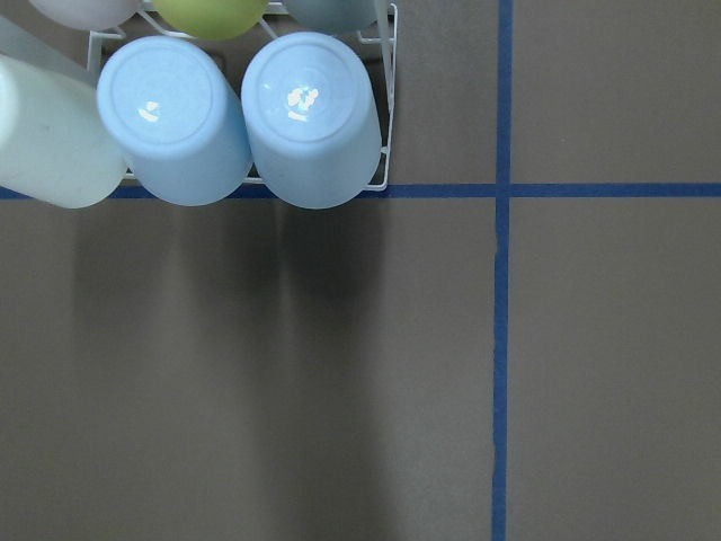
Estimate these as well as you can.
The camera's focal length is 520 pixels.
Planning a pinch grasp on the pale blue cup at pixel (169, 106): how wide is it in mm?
approximately 59 mm

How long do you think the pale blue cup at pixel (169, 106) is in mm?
approximately 91 mm

